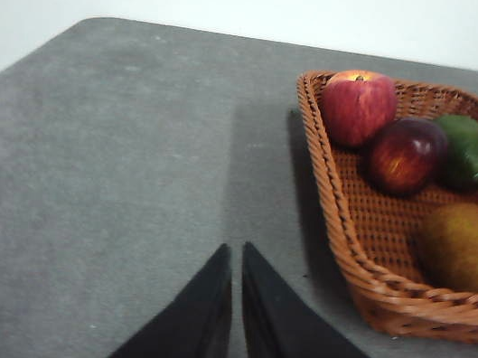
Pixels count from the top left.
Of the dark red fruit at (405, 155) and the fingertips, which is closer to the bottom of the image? The fingertips
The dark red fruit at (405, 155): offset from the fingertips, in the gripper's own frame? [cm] Right by 12.9 centimetres, down by 3.9 centimetres and forward by 19.4 centimetres
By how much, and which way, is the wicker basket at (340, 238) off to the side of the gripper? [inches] Right by 2.1 inches
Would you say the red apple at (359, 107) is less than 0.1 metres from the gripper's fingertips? No
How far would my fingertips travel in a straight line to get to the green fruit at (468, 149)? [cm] Roughly 28.8 centimetres
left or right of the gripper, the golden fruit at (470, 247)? Right
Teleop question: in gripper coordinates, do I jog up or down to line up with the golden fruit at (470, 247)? Down
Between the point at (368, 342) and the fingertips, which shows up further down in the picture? The point at (368, 342)
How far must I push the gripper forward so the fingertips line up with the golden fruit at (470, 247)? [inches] Roughly 4.3 inches
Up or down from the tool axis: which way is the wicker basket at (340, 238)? Down
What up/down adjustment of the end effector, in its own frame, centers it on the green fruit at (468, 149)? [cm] Down by 4.2 centimetres
